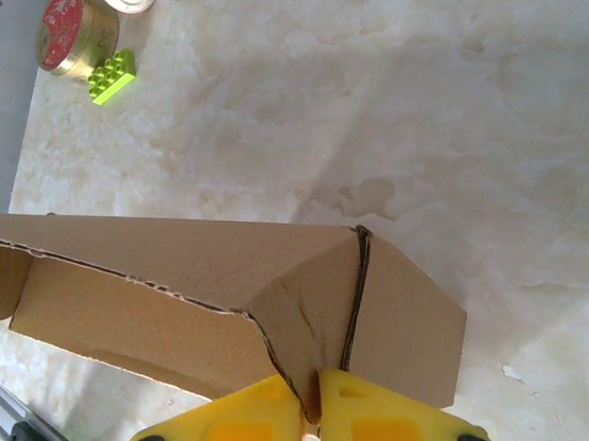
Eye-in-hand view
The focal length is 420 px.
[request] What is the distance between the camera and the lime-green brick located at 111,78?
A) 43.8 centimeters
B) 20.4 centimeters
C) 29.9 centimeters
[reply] A
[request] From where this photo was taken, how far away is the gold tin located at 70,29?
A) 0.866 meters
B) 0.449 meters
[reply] B
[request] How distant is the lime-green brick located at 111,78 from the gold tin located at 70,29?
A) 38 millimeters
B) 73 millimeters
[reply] B
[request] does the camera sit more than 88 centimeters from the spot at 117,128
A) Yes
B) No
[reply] B
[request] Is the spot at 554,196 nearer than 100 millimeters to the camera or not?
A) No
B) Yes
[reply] A
